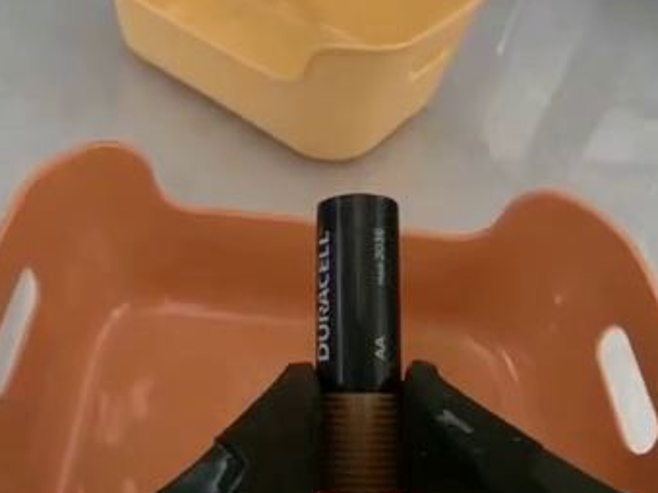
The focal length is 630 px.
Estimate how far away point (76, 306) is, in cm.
17.2
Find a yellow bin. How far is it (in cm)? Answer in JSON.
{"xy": [304, 22], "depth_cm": 31.3}
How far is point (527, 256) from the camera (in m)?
0.179
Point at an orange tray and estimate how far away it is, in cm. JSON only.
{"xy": [167, 327], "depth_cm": 20.0}
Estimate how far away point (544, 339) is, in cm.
18.5
